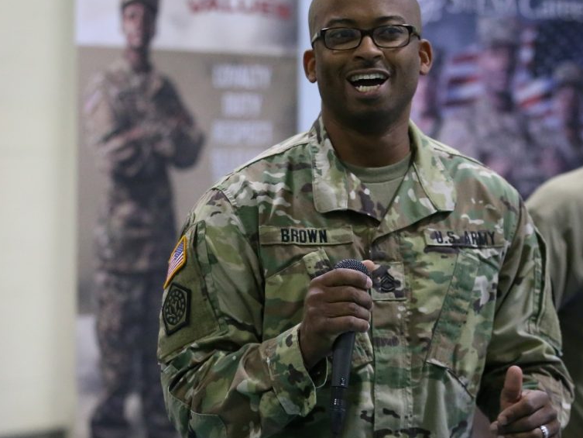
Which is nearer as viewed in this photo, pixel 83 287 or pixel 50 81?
pixel 83 287

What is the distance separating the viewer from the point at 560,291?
4687 mm

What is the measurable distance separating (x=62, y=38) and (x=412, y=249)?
338 inches

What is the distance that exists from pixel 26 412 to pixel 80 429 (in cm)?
339

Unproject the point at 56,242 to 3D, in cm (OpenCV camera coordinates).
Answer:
(-107, 11, 1188)

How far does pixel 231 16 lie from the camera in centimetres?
842

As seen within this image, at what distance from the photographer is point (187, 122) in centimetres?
835

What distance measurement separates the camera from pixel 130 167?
8144 mm

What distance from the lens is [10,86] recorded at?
11.3m

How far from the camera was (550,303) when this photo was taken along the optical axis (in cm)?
348

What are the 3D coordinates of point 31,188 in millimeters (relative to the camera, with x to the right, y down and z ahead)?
(-1156, -134, 11552)

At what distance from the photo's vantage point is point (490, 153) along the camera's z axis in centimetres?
796

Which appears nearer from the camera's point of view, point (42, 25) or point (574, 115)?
point (574, 115)

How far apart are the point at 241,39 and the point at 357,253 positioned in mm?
5352

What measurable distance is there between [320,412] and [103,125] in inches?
197

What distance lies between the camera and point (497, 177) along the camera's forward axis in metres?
3.46

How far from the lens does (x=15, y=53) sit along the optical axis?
11288 millimetres

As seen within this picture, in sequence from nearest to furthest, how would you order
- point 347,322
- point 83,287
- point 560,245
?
1. point 347,322
2. point 560,245
3. point 83,287

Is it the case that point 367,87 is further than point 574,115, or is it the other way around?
point 574,115

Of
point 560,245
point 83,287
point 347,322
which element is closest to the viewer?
point 347,322

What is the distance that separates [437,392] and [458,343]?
8cm

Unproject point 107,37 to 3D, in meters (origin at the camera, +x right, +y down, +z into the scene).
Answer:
(-0.57, -0.56, 8.04)

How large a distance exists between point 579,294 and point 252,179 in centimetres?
163
